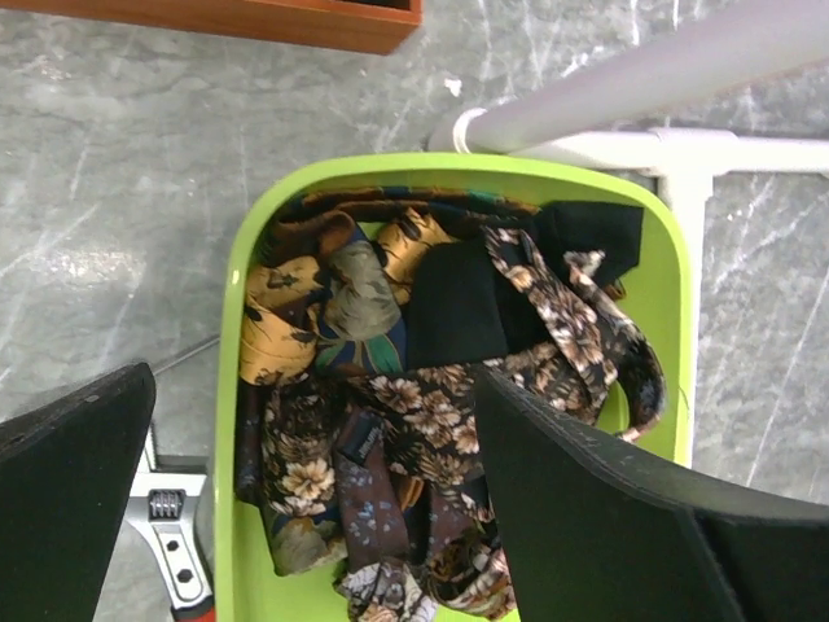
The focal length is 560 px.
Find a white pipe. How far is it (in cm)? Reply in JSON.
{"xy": [764, 38], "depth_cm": 15.7}
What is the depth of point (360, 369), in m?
0.295
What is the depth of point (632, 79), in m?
0.197
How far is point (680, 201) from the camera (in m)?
0.394
